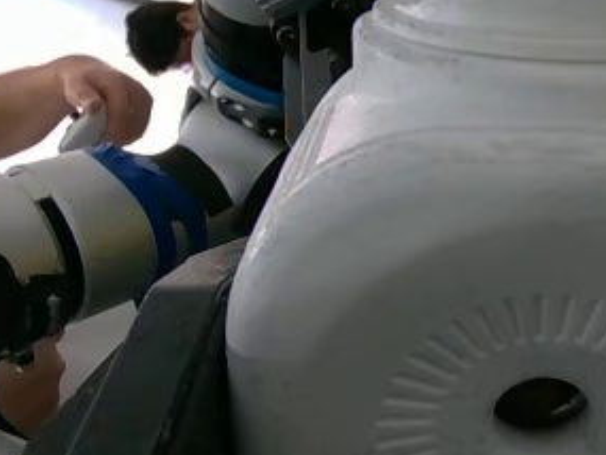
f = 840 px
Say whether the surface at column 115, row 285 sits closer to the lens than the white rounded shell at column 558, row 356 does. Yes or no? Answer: No
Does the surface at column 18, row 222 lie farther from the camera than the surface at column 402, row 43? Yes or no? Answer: Yes
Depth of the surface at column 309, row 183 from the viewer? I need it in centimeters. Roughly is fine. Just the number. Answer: 7
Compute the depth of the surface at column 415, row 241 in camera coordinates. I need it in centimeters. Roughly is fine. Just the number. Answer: 6
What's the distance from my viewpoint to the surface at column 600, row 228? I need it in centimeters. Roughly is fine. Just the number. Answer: 6
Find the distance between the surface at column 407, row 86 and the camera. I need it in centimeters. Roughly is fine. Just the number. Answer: 7
